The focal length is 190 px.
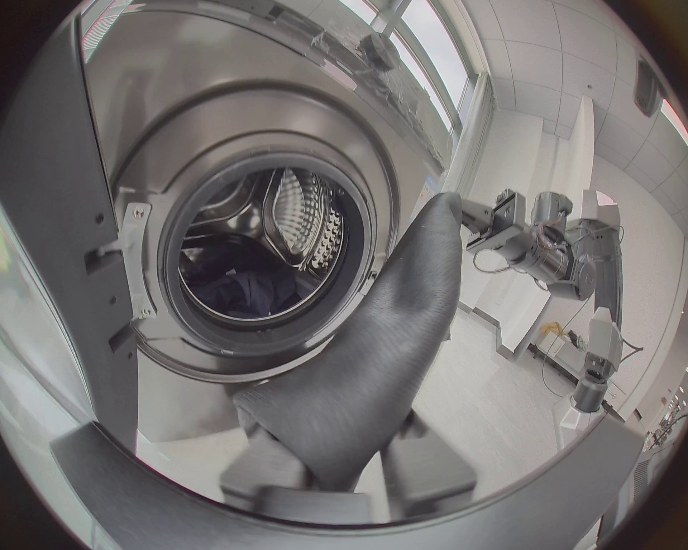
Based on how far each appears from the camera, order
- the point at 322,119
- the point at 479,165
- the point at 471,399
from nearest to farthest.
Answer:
the point at 322,119
the point at 471,399
the point at 479,165

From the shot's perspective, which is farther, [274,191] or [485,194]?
[485,194]

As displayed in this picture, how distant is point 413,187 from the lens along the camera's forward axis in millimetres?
325

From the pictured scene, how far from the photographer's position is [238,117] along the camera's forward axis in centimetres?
12.8

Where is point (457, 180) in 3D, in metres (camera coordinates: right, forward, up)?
(1.164, 1.592, 0.962)

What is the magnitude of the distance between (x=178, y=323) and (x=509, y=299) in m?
2.881

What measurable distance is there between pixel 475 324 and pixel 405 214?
2.183 m

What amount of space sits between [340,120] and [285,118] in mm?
70

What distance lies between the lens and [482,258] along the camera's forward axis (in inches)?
76.66

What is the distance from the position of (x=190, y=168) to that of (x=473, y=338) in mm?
2026

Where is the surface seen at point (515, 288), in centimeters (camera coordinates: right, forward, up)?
(215.8, 181.3, -17.5)

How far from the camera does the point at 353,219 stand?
1.021 feet

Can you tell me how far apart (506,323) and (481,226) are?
2313 mm

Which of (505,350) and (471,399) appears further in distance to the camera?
(505,350)

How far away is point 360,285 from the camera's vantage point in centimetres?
37.9

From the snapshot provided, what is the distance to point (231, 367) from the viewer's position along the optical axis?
267 millimetres

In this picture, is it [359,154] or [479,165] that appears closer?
[359,154]

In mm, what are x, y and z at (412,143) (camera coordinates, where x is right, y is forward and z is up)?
(117, 264, 222)

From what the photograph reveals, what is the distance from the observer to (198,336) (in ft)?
0.663

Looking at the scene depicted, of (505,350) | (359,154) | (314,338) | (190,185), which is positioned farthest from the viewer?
(505,350)

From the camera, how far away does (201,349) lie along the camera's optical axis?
0.215m

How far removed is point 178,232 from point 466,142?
92.88 inches

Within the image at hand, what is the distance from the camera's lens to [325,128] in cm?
18.5
